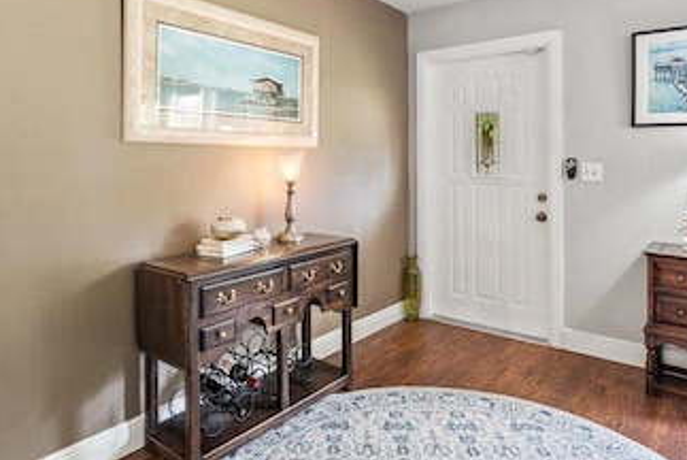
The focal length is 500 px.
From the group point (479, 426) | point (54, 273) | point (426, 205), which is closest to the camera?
point (54, 273)

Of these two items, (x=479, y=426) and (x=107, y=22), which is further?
(x=479, y=426)

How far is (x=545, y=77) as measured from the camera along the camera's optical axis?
10.9 ft

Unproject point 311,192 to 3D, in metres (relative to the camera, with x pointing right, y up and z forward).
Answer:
(-0.20, 0.25, 3.06)

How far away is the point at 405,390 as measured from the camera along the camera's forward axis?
2732 mm

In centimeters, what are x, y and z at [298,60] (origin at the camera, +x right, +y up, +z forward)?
(-27, 102, 287)

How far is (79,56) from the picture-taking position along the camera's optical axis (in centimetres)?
190

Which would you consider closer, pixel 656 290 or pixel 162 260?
pixel 162 260

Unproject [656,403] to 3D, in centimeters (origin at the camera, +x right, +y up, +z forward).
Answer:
(158, -86, 266)

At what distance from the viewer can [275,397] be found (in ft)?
8.08

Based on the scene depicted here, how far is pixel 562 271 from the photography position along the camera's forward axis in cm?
335

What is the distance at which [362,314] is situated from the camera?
3.60 m

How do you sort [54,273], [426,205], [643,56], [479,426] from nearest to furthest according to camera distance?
[54,273]
[479,426]
[643,56]
[426,205]

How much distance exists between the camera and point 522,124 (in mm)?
3472

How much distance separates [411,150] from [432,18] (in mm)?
1030

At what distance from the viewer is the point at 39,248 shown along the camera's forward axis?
6.09 feet

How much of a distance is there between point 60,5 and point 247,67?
3.08 ft

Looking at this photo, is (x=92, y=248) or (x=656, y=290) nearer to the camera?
(x=92, y=248)

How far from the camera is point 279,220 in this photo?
2868mm

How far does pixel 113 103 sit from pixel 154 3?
49 cm

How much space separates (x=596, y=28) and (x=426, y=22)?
1.23m

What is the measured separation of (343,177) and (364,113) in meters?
0.51

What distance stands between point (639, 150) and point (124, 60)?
2.89 m
